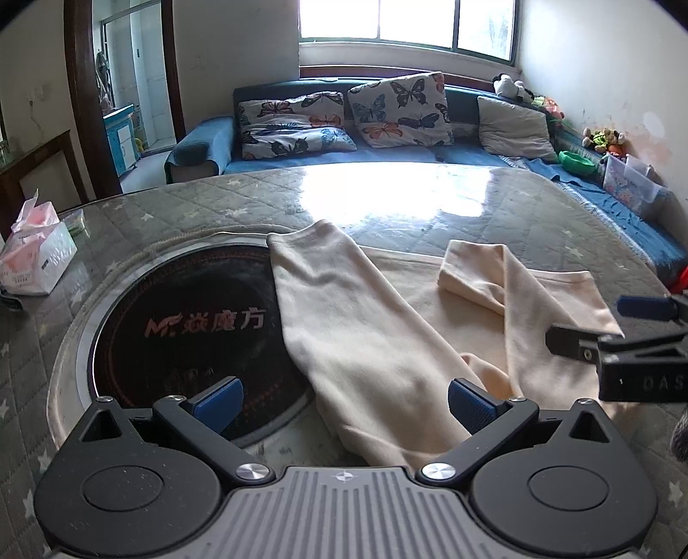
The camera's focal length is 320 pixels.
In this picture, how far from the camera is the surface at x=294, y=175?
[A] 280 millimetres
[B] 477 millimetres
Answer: B
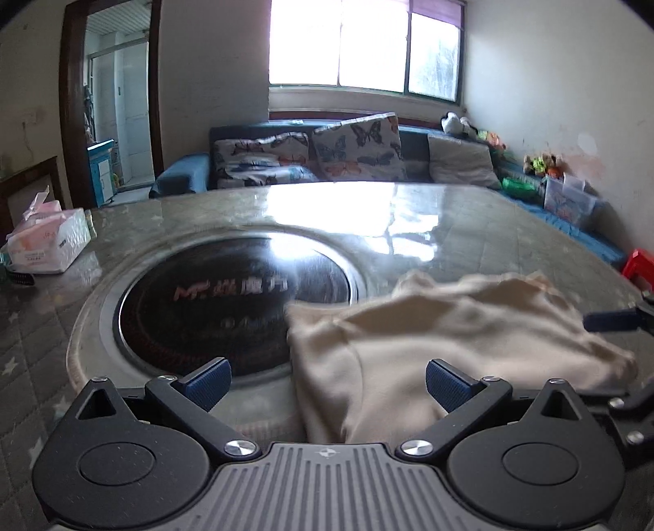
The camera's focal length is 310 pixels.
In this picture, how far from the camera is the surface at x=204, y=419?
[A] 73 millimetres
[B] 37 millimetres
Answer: A
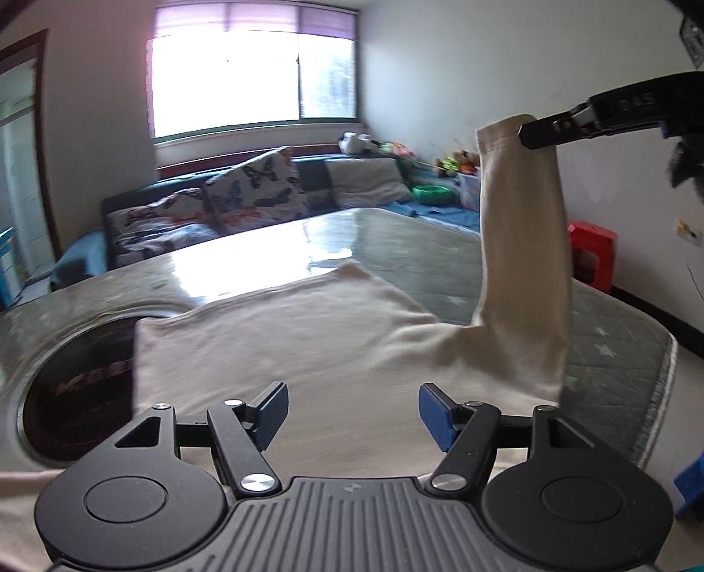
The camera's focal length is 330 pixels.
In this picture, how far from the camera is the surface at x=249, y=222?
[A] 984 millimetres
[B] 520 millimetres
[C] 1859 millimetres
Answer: C
